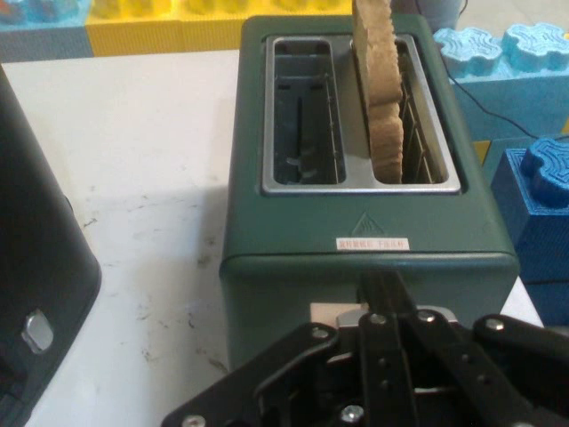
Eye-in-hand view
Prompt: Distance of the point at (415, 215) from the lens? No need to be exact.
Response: It's about 235 millimetres away.

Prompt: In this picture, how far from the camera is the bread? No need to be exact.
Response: I'd estimate 244 millimetres.

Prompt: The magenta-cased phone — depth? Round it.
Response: I don't see the magenta-cased phone anywhere in the frame.

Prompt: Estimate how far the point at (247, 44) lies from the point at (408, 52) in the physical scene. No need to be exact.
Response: Best guess: 99 millimetres.

